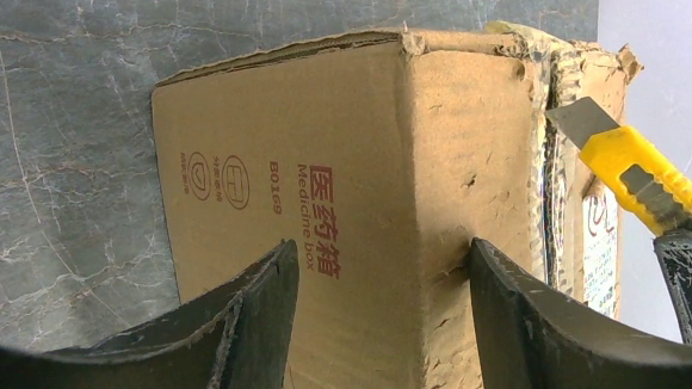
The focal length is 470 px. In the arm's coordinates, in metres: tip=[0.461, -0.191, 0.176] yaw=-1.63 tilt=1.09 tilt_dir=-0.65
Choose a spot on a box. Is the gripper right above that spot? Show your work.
Box: pixel (380, 149)
Spot straight below the gripper: (381, 254)
Offset right in the image ≈ -0.015 m
Offset up in the image ≈ 0.032 m
Image right, in the arm's axes = (cos(yaw), sin(yaw)) = (cos(-1.63), sin(-1.63)) = (-0.059, -0.998)
Image up, in the arm's axes = (-sin(yaw), cos(yaw)) = (0.998, -0.059)
Move = offset right · image right + offset up · image up = -0.015 · (-0.059, -0.998) + 0.032 · (0.998, -0.059) = (0.033, 0.013) m
New position = tip + move = (0.461, -0.191) + (0.033, 0.013) = (0.494, -0.178) m
Distance to move = √(0.033² + 0.013²) = 0.035 m
Lined up (within 0.02 m)? 0.035 ≥ 0.02, so no
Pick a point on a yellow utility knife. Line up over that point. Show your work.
Yellow utility knife: pixel (648, 185)
Spot straight below the gripper: (381, 254)
Offset right in the image ≈ 0.081 m
Offset up in the image ≈ 0.021 m
Image right, in the arm's axes = (cos(yaw), sin(yaw)) = (cos(-1.63), sin(-1.63)) = (-0.059, -0.998)
Image up, in the arm's axes = (-sin(yaw), cos(yaw)) = (0.998, -0.059)
Move = offset right · image right + offset up · image up = 0.081 · (-0.059, -0.998) + 0.021 · (0.998, -0.059) = (0.016, -0.082) m
New position = tip + move = (0.461, -0.191) + (0.016, -0.082) = (0.477, -0.273) m
Distance to move = √(0.016² + (-0.082)²) = 0.084 m
Lined up before moving (within 0.02 m)? 0.084 ≥ 0.02, so no
